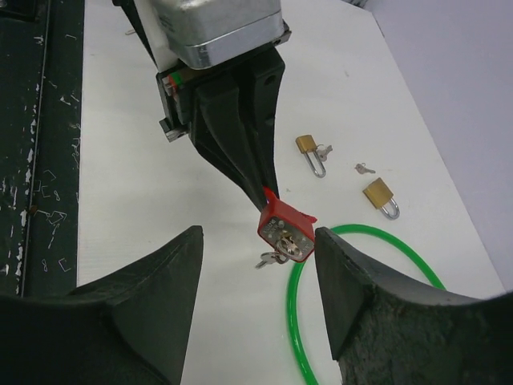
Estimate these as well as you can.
closer to gripper tips (the lock at <378, 192>, the red padlock): The red padlock
the small key at <361, 168> axial distance ahead of gripper: 12.2 in
lens-to-silver key at <323, 152> distance: 20.4 in
the small key at <361, 168> left/right of gripper: Right
the silver key at <323, 152> left-right relation to gripper: Right
